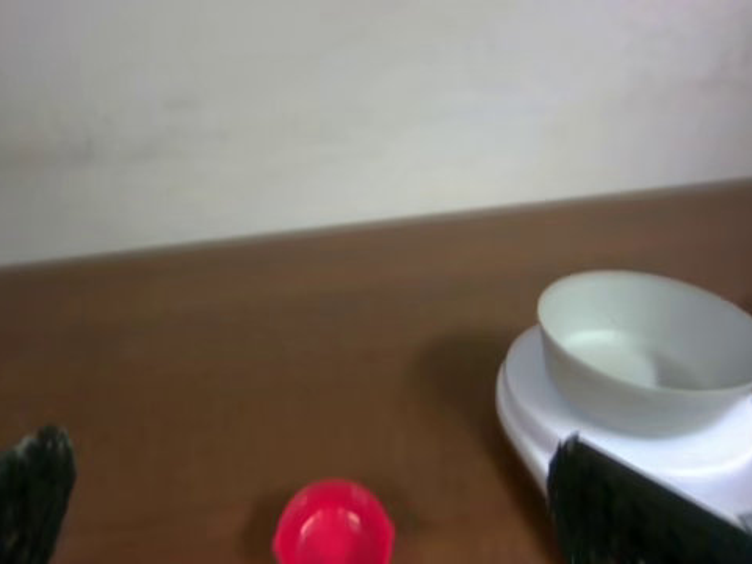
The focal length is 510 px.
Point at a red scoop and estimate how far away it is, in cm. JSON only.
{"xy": [336, 525], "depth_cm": 27.3}
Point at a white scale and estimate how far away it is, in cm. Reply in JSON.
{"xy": [738, 464], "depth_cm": 27.3}
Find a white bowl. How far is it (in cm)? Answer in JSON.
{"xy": [658, 353], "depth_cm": 33.5}
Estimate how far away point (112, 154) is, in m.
0.577
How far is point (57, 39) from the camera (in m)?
0.515
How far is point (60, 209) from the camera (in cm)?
59.9
